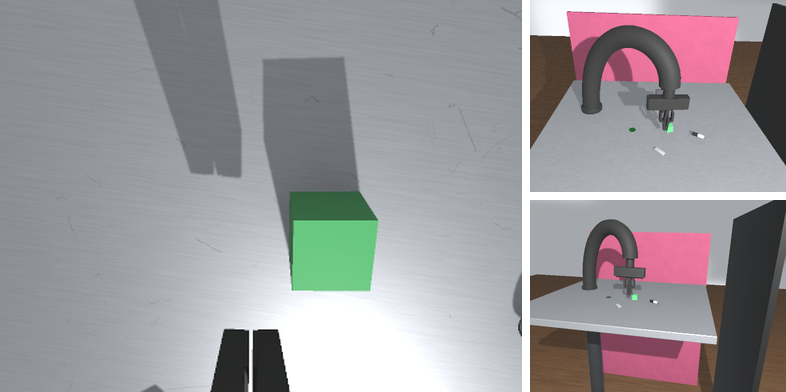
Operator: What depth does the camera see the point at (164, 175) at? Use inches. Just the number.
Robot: 5.1
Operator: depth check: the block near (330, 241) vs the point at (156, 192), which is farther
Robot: point at (156, 192)
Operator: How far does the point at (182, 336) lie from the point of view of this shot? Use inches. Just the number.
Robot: 6.2
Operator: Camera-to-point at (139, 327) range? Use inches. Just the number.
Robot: 6.1
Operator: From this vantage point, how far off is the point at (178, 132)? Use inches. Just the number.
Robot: 4.9
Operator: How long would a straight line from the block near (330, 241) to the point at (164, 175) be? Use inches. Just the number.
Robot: 2.5
